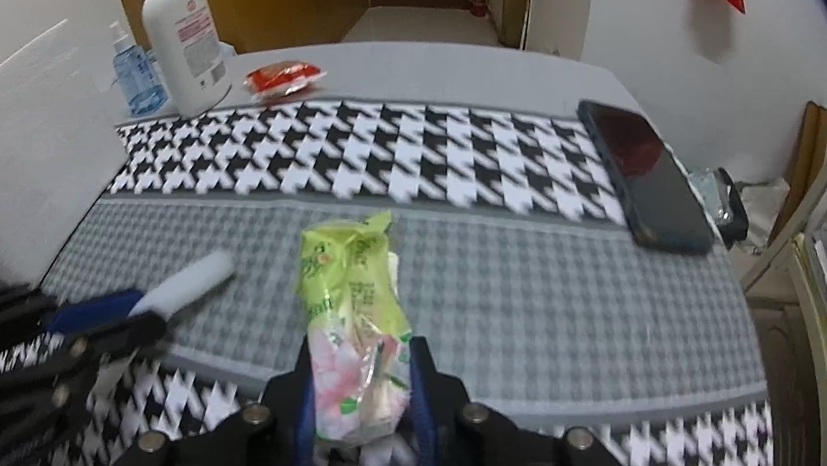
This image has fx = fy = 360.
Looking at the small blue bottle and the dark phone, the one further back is the small blue bottle.
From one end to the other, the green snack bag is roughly 8 centimeters.
